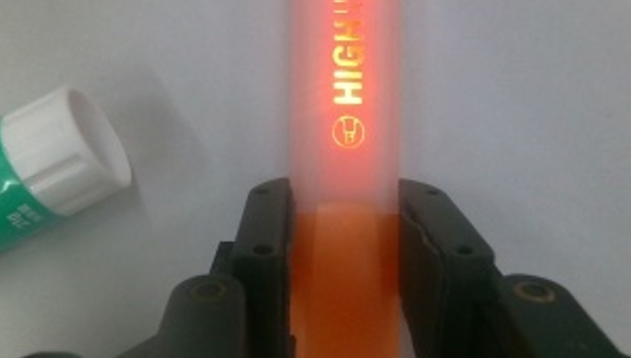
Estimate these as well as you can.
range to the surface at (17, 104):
113 millimeters
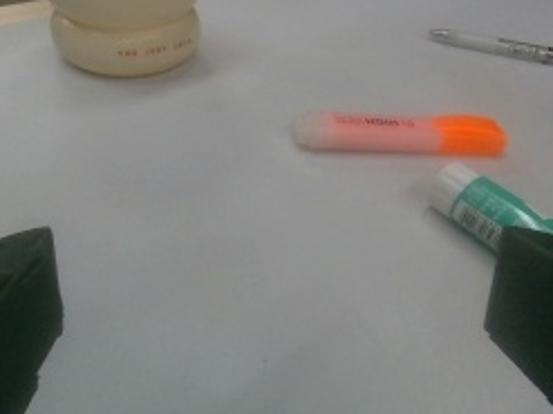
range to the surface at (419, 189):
263 millimeters
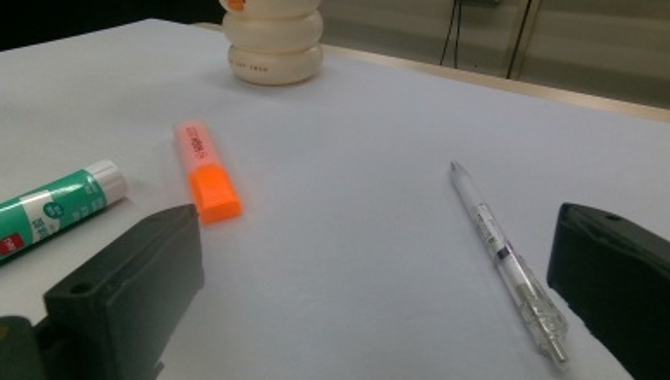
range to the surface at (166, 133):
305 millimeters
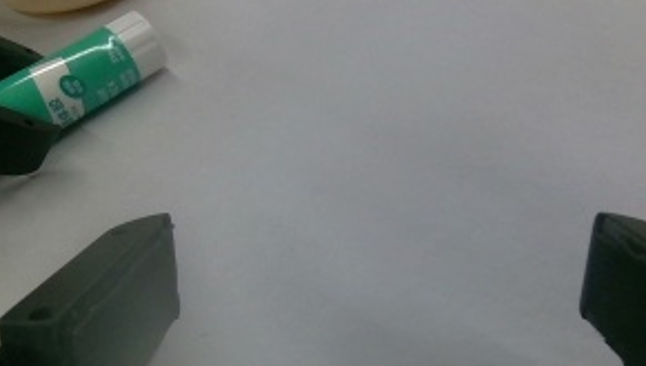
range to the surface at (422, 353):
128 millimeters
